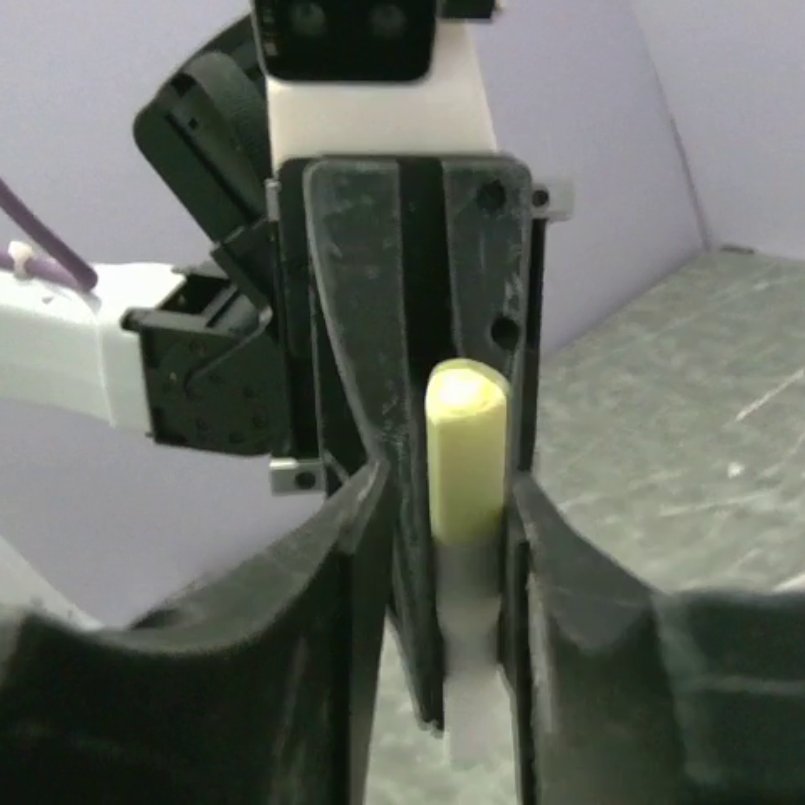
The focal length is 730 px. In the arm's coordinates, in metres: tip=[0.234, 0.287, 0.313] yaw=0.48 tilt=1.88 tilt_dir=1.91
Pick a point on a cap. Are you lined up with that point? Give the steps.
Cap: pixel (465, 453)
Going straight down, the gripper lands: below the picture
Error right in the picture ≈ 0.013 m
Error up in the picture ≈ -0.017 m, ignoring height (the point only appears above the landing spot because of the viewpoint)
Picture right, in the arm's axes = (cos(yaw), sin(yaw)) = (cos(0.48), sin(0.48)) = (0.887, 0.462)
Picture up, in the arm's axes = (-sin(yaw), cos(yaw)) = (-0.462, 0.887)
Move = error right × picture right + error up × picture up = 0.013 × (0.887, 0.462) + (-0.017) × (-0.462, 0.887) = (0.019, -0.009) m
New position = tip + move = (0.234, 0.287) + (0.019, -0.009) = (0.253, 0.278) m
Length of the move = √(0.019² + (-0.009)²) = 0.021 m
Lined up (within 0.02 m)? 0.021 ≥ 0.02, so no
